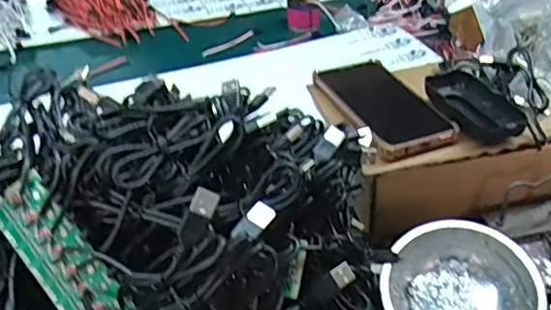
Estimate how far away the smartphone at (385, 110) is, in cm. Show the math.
Opposite edges: (312, 73), (457, 138)
True span across the line of sight ≈ 15.5 cm
Apparent span = √((457 − 312)² + (138 − 73)²) = 159 px
Focal length ≈ 560 px
Depth = focal length × true span / apparent span = 560 × 15.5 / 159 = 54.6 cm
